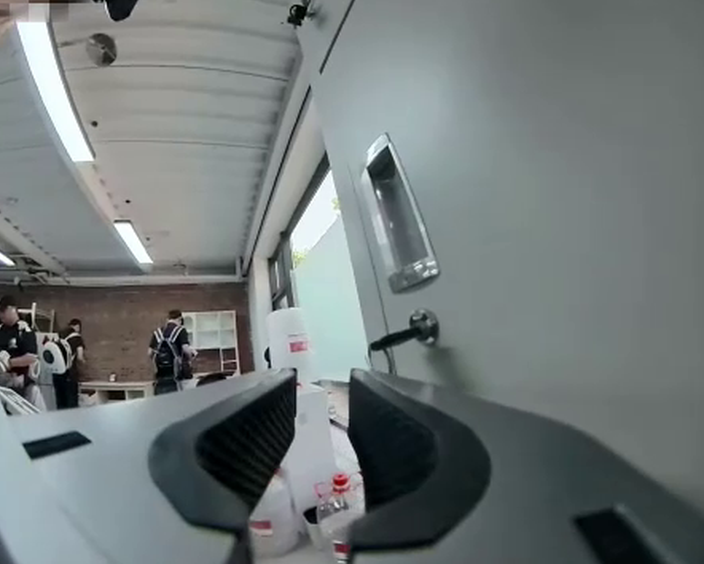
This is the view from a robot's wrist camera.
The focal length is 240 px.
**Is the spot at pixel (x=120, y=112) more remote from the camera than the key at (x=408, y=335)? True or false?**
true

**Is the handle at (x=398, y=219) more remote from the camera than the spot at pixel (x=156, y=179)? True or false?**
false

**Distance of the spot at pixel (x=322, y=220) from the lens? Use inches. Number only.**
83

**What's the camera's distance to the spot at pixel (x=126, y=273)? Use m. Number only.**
3.12

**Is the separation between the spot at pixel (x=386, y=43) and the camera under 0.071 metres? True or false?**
false

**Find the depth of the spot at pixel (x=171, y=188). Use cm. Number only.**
203

